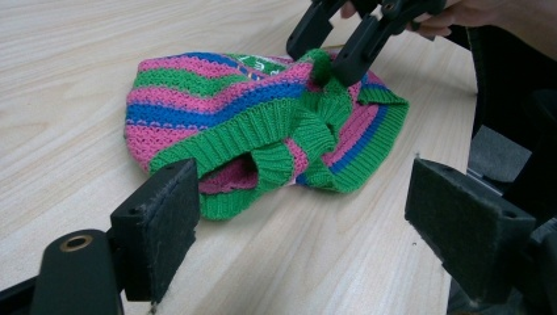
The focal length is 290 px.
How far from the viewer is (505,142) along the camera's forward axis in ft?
4.828

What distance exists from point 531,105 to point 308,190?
338 mm

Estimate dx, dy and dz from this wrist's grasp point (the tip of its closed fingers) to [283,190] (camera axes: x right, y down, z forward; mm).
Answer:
(-7, 13, 59)

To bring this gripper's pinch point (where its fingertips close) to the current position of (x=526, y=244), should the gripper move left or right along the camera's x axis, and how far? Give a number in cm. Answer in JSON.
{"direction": "right", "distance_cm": 4.4}

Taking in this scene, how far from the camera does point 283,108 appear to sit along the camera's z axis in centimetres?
15.6

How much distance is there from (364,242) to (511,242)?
0.107 metres

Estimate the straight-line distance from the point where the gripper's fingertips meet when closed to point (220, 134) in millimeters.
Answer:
58

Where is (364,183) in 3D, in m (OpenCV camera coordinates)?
(0.058, 0.017, 0.194)

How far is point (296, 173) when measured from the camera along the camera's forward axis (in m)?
0.156

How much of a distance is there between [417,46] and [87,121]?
0.377 metres

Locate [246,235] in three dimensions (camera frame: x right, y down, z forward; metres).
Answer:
(-0.017, 0.041, 0.149)

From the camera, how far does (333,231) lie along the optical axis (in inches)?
6.44

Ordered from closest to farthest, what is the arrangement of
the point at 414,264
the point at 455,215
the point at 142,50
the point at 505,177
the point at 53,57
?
1. the point at 455,215
2. the point at 414,264
3. the point at 53,57
4. the point at 142,50
5. the point at 505,177

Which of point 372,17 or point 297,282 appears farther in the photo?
point 372,17

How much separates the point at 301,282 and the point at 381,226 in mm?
65

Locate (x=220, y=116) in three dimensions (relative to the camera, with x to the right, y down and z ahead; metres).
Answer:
(-0.033, -0.024, 0.162)

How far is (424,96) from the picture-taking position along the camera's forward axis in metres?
0.291

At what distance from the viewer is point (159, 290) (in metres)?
0.069

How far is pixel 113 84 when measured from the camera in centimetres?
19.1

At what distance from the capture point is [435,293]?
0.511ft

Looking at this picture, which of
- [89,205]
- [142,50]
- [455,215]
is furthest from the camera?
[142,50]

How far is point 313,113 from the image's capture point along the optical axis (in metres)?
0.173

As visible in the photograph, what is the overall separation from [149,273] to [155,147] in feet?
0.285

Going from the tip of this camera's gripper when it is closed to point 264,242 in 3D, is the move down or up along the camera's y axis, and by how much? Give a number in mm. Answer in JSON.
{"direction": "down", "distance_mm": 37}

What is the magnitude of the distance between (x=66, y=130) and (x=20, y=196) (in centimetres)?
4.3

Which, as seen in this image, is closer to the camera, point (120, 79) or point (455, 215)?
point (455, 215)

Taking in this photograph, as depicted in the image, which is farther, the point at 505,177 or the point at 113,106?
the point at 505,177
